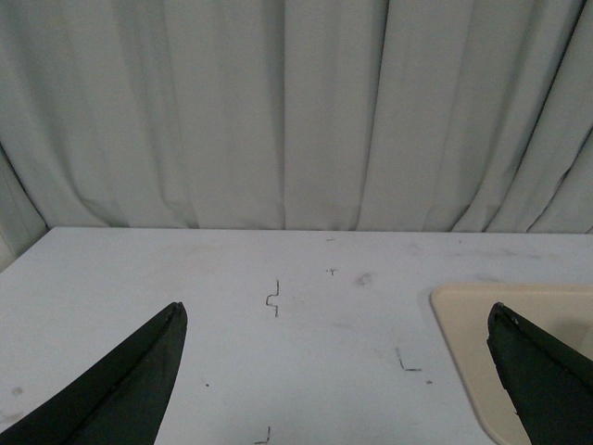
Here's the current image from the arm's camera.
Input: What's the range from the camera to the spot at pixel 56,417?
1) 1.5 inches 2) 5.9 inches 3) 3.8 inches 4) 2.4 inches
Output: 4)
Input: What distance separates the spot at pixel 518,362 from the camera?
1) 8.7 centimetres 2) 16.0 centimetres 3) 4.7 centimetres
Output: 1)
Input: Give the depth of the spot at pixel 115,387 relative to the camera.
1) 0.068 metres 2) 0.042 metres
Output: 1)
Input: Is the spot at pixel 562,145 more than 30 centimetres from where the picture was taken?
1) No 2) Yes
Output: 2)
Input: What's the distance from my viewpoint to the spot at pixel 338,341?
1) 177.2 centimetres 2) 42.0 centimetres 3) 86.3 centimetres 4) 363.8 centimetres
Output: 2)
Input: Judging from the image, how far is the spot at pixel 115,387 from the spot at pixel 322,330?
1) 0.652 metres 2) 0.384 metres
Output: 2)
